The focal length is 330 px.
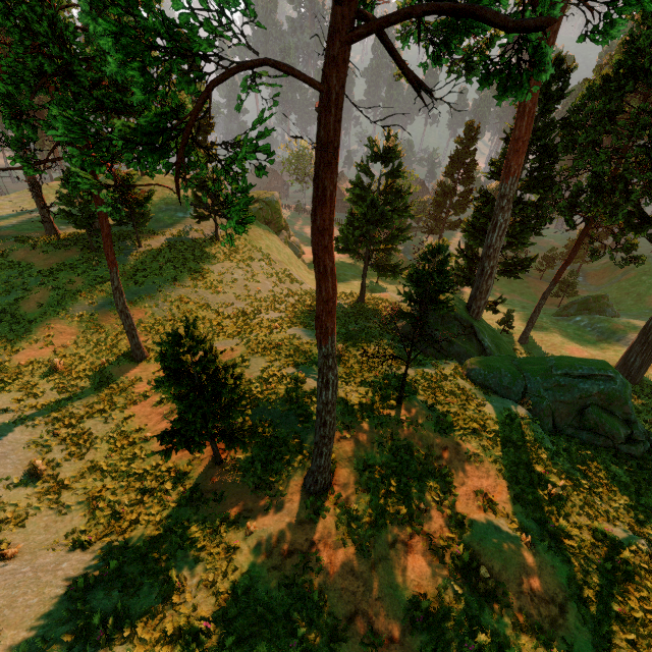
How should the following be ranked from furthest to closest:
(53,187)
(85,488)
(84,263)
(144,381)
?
(53,187)
(84,263)
(144,381)
(85,488)

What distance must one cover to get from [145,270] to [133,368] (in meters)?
10.3

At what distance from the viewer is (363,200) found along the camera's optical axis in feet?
104

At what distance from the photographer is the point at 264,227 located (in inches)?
1672

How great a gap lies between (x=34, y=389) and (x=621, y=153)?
3994cm

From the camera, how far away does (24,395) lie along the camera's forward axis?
1620 centimetres

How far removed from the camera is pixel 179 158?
5.62m

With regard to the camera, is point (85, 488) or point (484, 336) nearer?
point (85, 488)

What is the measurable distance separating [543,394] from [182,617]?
18761 mm

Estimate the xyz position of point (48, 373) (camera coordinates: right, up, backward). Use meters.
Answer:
(-15.67, -2.67, -18.41)

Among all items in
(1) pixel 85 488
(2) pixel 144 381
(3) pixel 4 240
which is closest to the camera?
(1) pixel 85 488

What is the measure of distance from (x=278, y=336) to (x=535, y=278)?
192 feet

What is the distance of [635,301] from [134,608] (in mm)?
65799

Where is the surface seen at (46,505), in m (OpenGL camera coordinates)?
(-9.57, -6.15, -11.16)

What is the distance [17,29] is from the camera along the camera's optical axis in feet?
31.6

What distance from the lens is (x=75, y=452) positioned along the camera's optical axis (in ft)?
44.9

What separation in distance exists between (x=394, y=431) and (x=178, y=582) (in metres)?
8.08

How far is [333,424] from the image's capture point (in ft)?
29.2

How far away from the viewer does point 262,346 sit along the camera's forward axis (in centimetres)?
1817

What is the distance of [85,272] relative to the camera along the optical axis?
24.8 metres

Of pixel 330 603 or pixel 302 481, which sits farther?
pixel 302 481

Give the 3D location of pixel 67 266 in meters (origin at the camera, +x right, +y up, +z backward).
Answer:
(-19.77, 4.56, -24.95)
